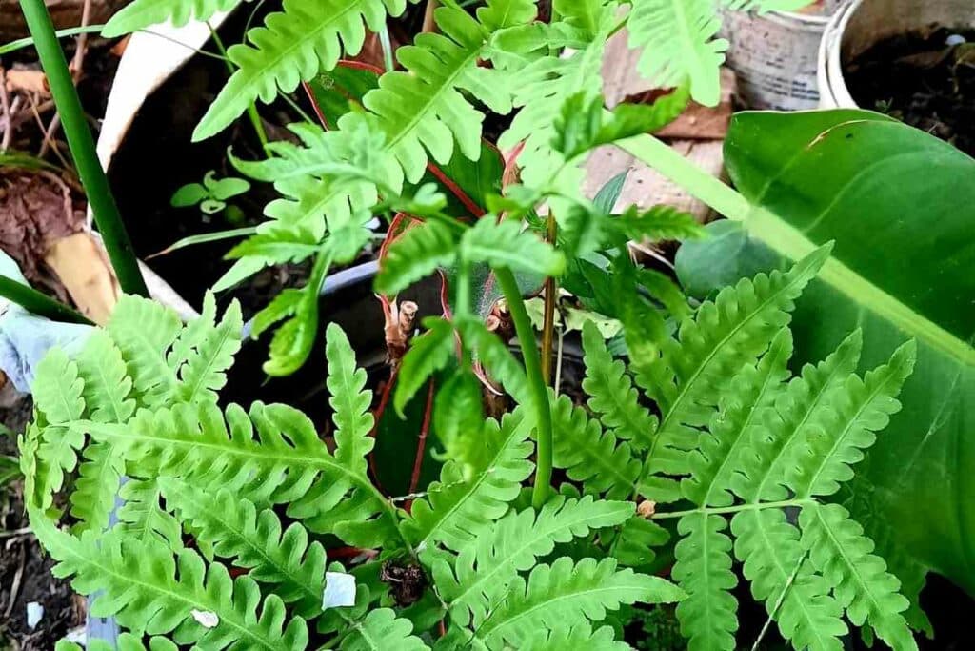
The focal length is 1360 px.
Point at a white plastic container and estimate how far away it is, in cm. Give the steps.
Position in the image: (776, 56)
Opposite edges: (769, 11), (784, 110)
Size in pixels = sqrt((784 - 769)**2 + (110 - 11)**2) = 100 px
Physical size ~ 7.8 cm
Depth = focal length * physical size / size in pixels = 1360 * 7.8 / 100 = 106.1 cm
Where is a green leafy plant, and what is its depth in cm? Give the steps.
Position in the image: (211, 195)
Opposite edges: (169, 199), (249, 189)
Size in pixels = sqrt((249 - 169)**2 + (199 - 189)**2) = 81 px
Physical size ~ 6.0 cm
Depth = focal length * physical size / size in pixels = 1360 * 6.0 / 81 = 100.7 cm
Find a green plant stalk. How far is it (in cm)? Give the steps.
Position in the image: (533, 384)
Opposite edges: (510, 270), (543, 503)
Size in pixels = sqrt((543 - 510)**2 + (503 - 270)**2) = 235 px
Physical size ~ 10.5 cm
Depth = focal length * physical size / size in pixels = 1360 * 10.5 / 235 = 60.8 cm
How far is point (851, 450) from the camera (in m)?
0.672
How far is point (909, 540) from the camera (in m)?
0.757
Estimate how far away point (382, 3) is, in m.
0.624
